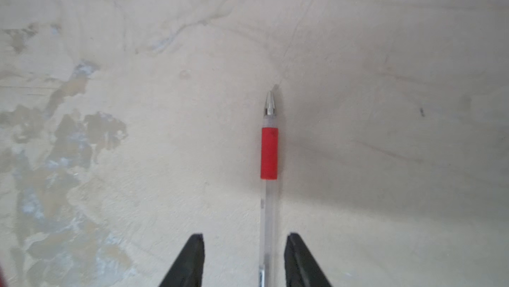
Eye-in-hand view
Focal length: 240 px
The Euclidean distance from the gripper fingertips to the uncapped red pen near (268, 158) is 6.1 centimeters.
